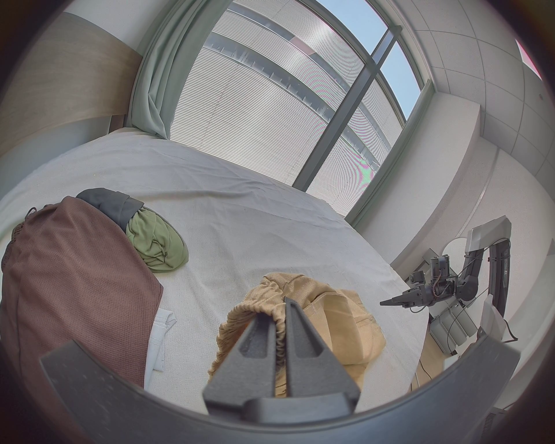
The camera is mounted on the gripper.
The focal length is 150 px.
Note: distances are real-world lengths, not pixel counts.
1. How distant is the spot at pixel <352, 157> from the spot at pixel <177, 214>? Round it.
approximately 69 inches
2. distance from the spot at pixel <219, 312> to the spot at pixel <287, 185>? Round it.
approximately 48 inches
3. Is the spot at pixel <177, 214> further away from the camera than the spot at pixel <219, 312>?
yes
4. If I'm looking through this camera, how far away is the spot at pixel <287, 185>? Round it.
approximately 52 inches
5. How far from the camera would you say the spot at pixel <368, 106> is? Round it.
approximately 47 inches
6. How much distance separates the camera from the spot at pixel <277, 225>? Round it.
approximately 23 inches
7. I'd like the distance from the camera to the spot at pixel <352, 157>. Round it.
approximately 59 inches
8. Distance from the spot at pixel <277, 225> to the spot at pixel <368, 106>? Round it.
approximately 67 inches
